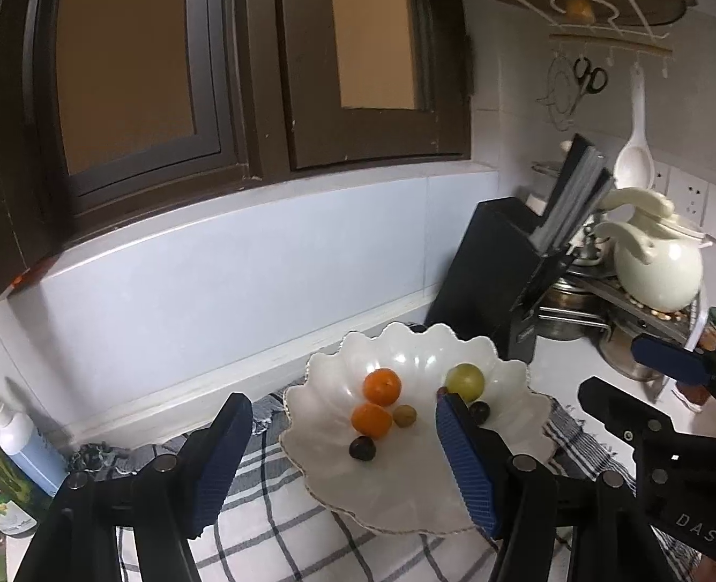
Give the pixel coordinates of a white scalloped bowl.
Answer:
(401, 494)

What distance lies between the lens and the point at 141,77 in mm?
305

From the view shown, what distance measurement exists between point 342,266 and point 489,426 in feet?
0.89

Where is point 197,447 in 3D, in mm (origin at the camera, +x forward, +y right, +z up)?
(77, -45, -43)

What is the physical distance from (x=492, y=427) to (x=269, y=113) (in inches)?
18.24

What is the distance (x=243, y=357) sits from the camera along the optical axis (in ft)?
1.30

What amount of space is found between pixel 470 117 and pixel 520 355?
1.410 ft

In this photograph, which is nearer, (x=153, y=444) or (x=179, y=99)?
(x=153, y=444)

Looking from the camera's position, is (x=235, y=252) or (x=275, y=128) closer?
(x=235, y=252)

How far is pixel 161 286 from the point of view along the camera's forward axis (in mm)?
304

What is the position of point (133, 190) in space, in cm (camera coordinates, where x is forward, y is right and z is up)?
(35.7, -30.1, 14.3)

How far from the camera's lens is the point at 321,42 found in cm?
34.5

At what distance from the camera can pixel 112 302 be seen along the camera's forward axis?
10.82 inches

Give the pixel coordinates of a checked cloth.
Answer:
(294, 554)

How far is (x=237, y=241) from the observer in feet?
1.10

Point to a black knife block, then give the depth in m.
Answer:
[502,282], 0.365 m

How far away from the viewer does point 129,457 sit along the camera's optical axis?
0.29 metres

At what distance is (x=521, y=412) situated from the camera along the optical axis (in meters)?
0.32

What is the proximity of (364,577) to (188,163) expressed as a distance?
20.82 inches

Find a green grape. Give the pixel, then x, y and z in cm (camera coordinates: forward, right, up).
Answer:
(464, 380), at (36.3, 12.7, -10.3)

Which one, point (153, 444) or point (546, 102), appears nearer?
point (153, 444)

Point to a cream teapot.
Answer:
(658, 265)

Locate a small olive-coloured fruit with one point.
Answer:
[405, 416]
